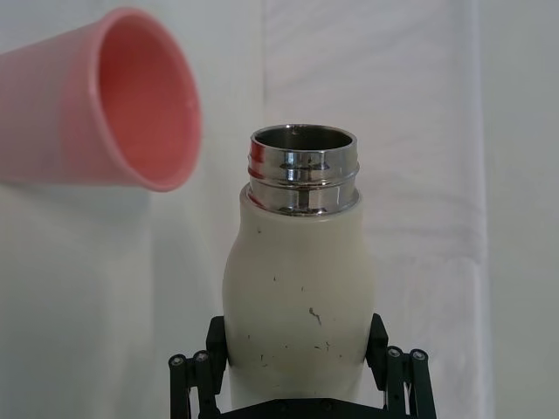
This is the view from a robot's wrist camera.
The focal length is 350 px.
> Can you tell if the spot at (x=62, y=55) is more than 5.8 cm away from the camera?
yes
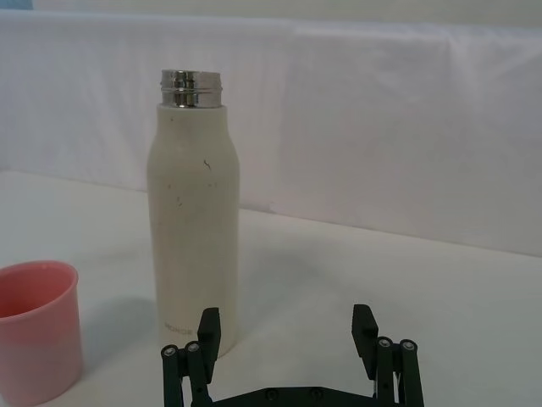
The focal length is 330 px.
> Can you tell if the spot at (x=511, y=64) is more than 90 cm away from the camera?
no
